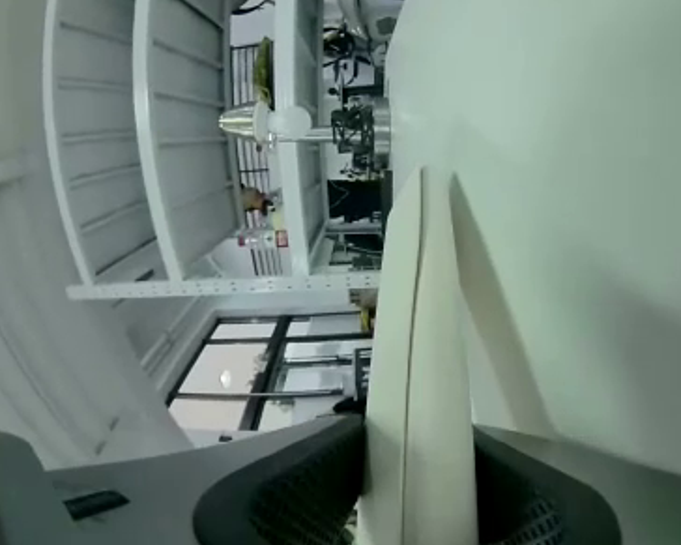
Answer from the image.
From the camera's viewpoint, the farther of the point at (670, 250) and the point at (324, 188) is the point at (324, 188).
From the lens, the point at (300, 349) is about five hundred forty-one centimetres away.
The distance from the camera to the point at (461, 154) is thirteen centimetres.
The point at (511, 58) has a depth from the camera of seven centimetres.
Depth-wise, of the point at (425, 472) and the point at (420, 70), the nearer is the point at (425, 472).
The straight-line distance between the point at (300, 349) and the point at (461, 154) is five hundred fifty-five centimetres.
